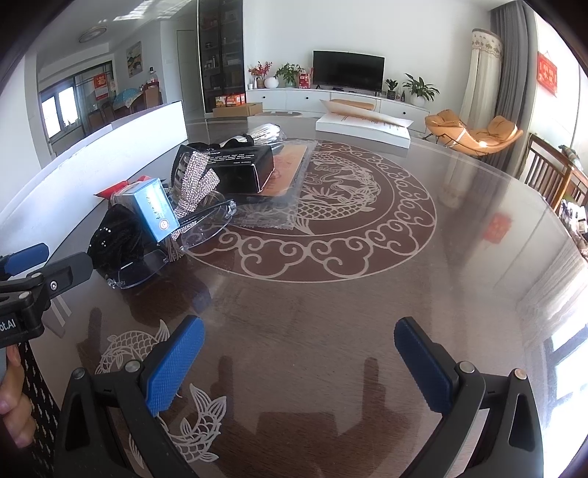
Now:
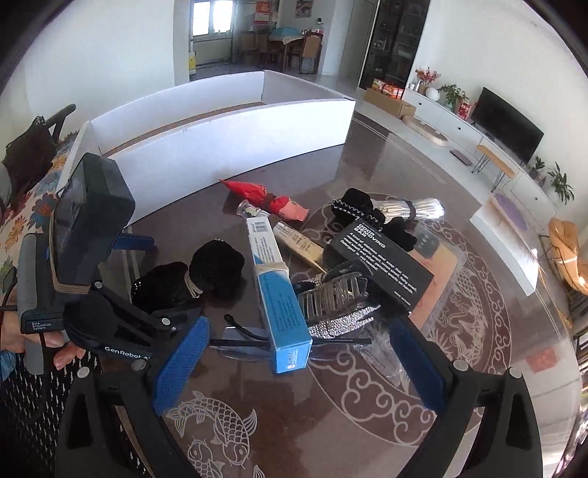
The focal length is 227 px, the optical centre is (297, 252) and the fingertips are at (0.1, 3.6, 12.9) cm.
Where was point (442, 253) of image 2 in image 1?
[289, 148]
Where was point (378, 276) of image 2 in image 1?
[217, 164]
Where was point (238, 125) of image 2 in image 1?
[95, 153]
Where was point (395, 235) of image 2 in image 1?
[232, 148]
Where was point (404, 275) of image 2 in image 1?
[240, 154]
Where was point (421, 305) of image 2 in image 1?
[280, 177]
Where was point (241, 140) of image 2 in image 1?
[102, 162]
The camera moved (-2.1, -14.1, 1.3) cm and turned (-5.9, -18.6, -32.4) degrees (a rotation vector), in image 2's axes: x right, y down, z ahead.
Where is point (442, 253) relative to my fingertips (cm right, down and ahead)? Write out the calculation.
Match in image 1: (289, 148)
Lens distortion: too large to triangulate
Depth by eye ~ 25.7 cm
Right of the camera ~ 19.3 cm
Down from the camera ~ 0.1 cm
From the fingertips = (right, down, depth) - fingertips = (19.3, 0.1, 25.7) - (0.1, 3.6, 12.9) = (19.2, -3.5, 12.8) cm
If I closed now, would that point be between the fingertips? no
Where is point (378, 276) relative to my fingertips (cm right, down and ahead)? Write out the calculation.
Match in image 1: (217, 164)
Lens distortion: too large to triangulate
Depth by eye ~ 18.5 cm
Right of the camera ~ 7.0 cm
Down from the camera ~ 2.1 cm
From the fingertips = (right, down, depth) - fingertips = (7.0, 2.1, 18.5) - (0.1, 3.6, 12.9) = (6.9, -1.5, 5.6) cm
If I closed now, would that point be between the fingertips? no
